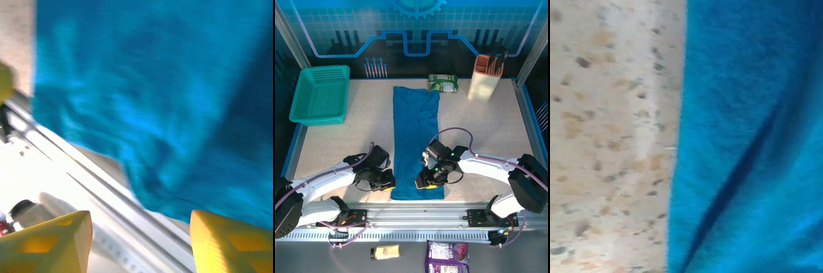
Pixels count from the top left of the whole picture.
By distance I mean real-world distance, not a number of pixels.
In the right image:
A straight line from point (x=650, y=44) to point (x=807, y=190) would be 6 cm long.
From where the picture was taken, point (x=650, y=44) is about 9 cm away.
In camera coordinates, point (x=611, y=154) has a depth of 10 cm.
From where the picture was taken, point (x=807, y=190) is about 12 cm away.
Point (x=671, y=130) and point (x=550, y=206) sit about 3 cm from each other.
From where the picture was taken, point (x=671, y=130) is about 10 cm away.
